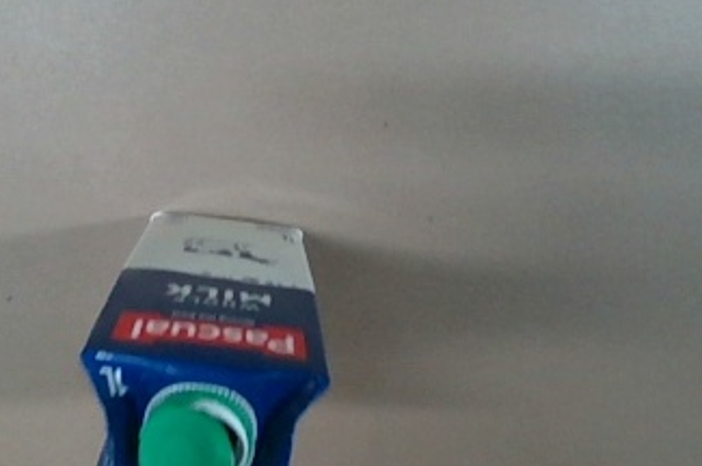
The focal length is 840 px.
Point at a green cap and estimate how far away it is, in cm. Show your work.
Pixel: (193, 464)
Edges: (138, 438), (247, 465)
Apparent size = √((247 − 138)² + (465 − 438)²) = 112 px
True size ≈ 3.0 cm
Distance from the camera = focal length × true size / apparent size = 840 × 3.0 / 112 = 22.5 cm
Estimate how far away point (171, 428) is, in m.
0.223
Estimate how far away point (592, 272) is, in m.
0.422
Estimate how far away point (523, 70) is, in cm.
39.7
